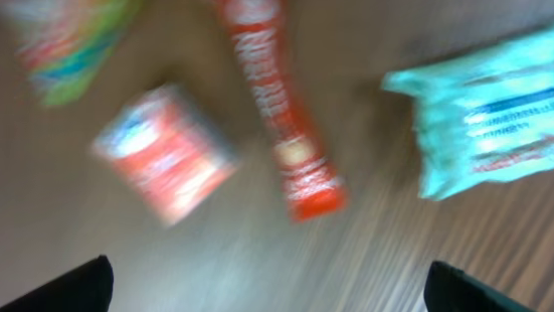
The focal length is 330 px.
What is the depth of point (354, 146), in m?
0.216
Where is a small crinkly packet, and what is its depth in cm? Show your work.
Location: (505, 98)
Opposite edges: (487, 50), (524, 175)
Size in the image = √((524 − 487)² + (175 − 50)²) = 130 px
Real size ≈ 8.0 cm
Distance from the camera = focal length × real size ÷ size in the image = 330 × 8.0 ÷ 130 = 20.3 cm
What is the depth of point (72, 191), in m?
0.258
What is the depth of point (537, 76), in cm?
18.3
